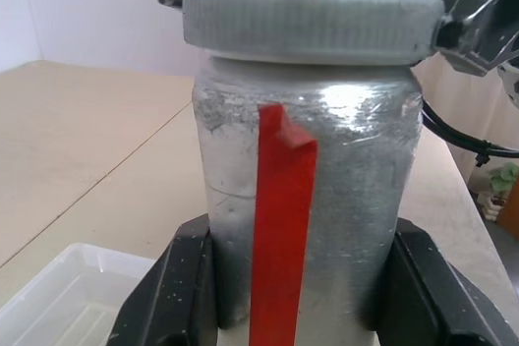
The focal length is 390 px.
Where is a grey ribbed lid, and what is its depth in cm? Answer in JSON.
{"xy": [266, 24], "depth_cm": 5.7}
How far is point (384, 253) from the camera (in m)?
0.076
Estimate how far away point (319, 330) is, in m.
0.078
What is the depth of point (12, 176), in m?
0.414
